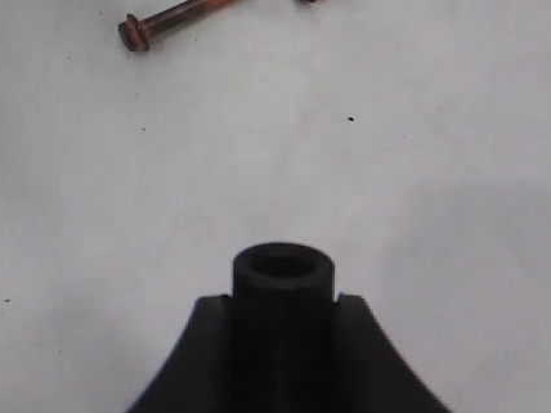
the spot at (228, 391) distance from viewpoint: 9.8cm
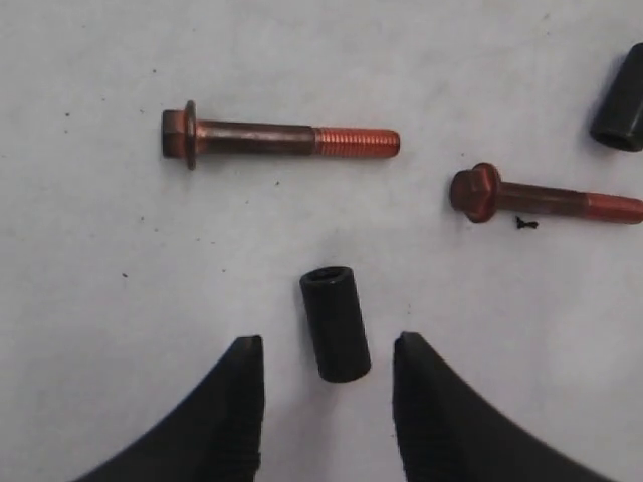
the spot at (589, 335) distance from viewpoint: 19.8cm
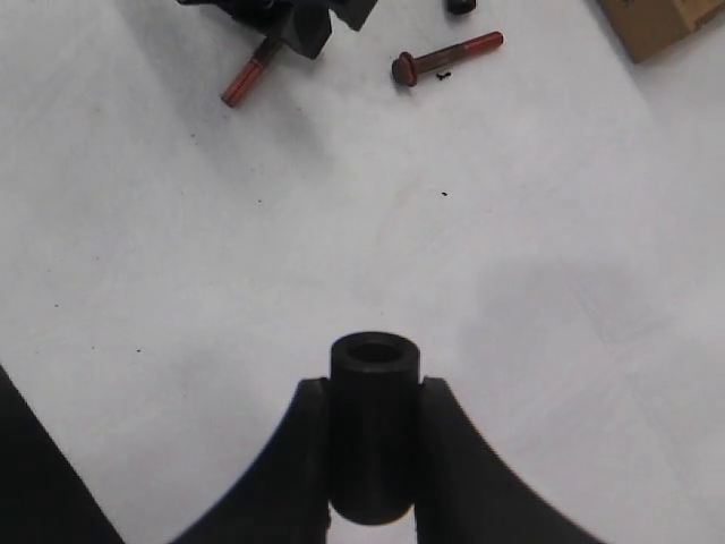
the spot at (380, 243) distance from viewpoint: 34.7cm
